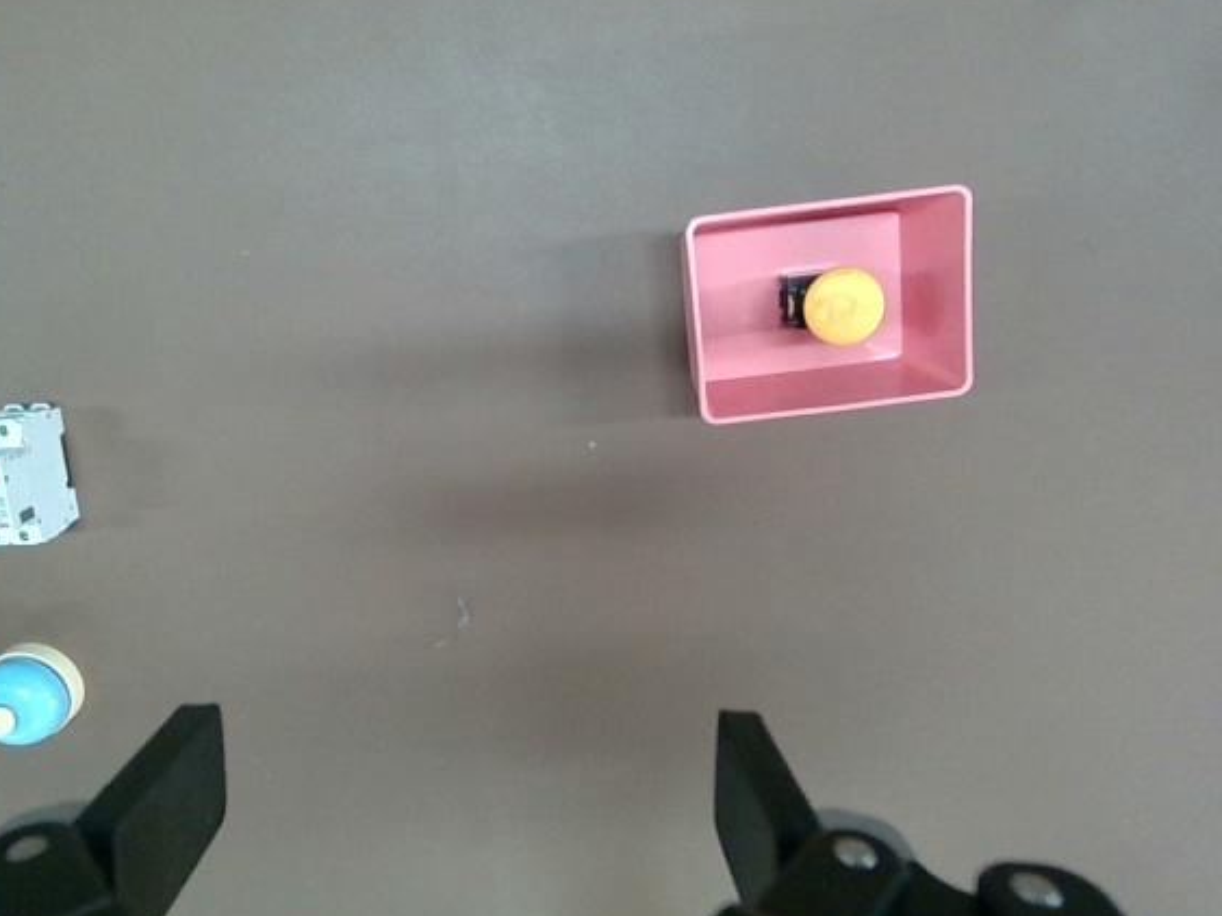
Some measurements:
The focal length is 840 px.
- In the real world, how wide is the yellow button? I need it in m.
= 0.040
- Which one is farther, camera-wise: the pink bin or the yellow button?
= pink bin
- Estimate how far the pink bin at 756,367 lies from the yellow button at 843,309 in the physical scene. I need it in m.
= 0.095
